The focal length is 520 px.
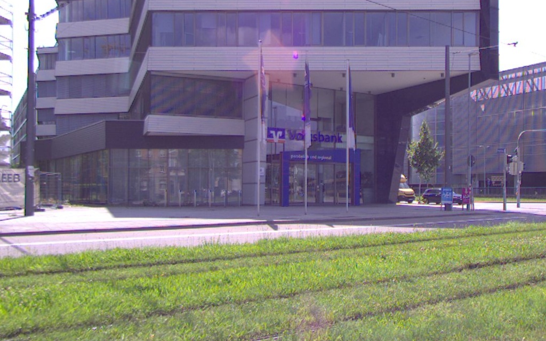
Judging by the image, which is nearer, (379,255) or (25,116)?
(379,255)

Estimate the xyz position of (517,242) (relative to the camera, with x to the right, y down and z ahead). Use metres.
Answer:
(5.41, 1.53, 11.24)

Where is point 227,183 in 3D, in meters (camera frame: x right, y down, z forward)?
(-3.10, 0.86, 36.39)

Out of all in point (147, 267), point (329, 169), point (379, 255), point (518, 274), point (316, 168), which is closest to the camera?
point (518, 274)

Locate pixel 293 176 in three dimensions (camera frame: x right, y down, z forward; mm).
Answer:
(1704, 433, 42438)

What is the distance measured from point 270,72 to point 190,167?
834 cm

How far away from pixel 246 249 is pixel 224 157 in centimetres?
2531

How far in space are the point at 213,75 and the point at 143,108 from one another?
212 inches

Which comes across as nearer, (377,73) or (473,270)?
(473,270)

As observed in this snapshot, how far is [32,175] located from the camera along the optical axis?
27222 millimetres

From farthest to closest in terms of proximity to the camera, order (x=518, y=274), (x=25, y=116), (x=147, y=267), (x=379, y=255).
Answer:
(x=25, y=116) > (x=379, y=255) > (x=147, y=267) > (x=518, y=274)

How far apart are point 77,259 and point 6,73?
87.0 feet

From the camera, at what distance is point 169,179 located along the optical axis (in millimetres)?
36573

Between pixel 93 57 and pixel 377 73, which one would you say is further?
pixel 93 57

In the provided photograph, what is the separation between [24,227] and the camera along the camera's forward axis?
1494 cm

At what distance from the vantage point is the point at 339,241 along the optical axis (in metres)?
12.6

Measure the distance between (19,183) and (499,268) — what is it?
78.9ft

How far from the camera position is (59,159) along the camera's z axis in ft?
157

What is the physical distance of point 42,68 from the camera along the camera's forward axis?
75.4 metres

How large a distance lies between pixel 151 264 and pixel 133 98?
38257mm

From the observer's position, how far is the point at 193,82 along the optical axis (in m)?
34.8

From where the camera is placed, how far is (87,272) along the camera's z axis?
337 inches

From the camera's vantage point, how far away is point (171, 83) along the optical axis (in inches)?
1354
